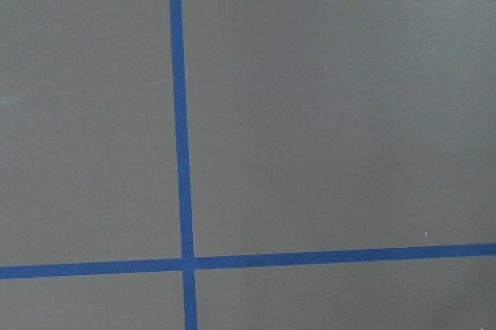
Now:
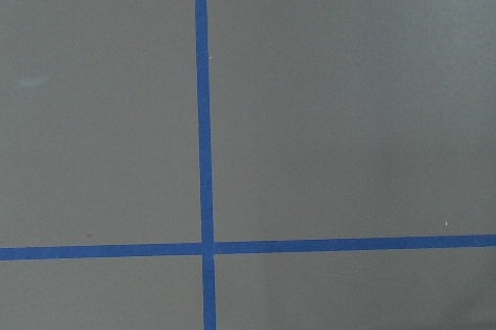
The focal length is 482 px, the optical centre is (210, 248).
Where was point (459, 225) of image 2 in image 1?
[439, 236]
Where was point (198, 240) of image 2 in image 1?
[178, 255]
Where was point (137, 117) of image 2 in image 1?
[115, 134]
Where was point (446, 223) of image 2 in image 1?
[427, 234]
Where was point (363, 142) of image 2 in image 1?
[342, 154]
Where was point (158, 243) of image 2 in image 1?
[138, 259]
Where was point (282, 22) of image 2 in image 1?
[259, 35]
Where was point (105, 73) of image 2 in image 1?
[82, 89]
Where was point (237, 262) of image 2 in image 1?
[217, 277]
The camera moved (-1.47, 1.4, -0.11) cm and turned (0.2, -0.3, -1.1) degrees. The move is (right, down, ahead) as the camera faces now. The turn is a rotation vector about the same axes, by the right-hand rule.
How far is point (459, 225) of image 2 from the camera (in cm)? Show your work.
Match in image 1: (439, 236)
Lens distortion: small
Corrected for the turn = (439, 236) rotated by (-0.2, 0.3, 1.1) degrees = (442, 242)
Parallax in x = 442 − 459 = -17 px
Pixels from centre = 442 − 210 = 232 px
Depth = (focal length × move right − pixels from centre × move ahead) / parallax = (482 × (-1.47) − 232 × (-0.11)) / (-17) = (-708.54 − (-25.52)) / (-17) = -683.02 / (-17) = 40.2 cm
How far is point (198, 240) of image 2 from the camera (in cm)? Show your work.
Match in image 1: (178, 255)
Lens distortion: small
Corrected for the turn = (178, 255) rotated by (-0.2, 0.3, 1.1) degrees = (180, 256)
Parallax in x = 180 − 198 = -18 px
Pixels from centre = 180 − 210 = -30 px
Depth = (focal length × move right − pixels from centre × move ahead) / parallax = (482 × (-1.47) − (-30) × (-0.11)) / (-18) = (-708.54 − 3.3) / (-18) = -711.84 / (-18) = 39.5 cm
